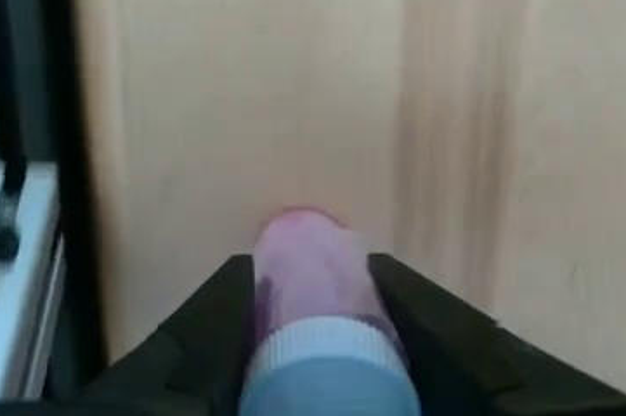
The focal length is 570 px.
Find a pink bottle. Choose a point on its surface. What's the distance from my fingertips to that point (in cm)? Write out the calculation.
Where the fingertips would meet: at (319, 280), depth ≈ 10.9 cm
Pink bottle: at (328, 413), depth ≈ 7.0 cm
Forward = object depth − fingertip depth = 7.0 − 10.9 = -3.9 cm
Right of the fingertips ≈ -0.3 cm
Down from the fingertips ≈ 1.0 cm
Distance = √(forward² + right² + down²) = √((-3.9)² + (-0.3)² + 1.0²) = 4.0 cm
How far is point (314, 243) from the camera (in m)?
0.110
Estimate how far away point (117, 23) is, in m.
0.122
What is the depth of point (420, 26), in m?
0.118
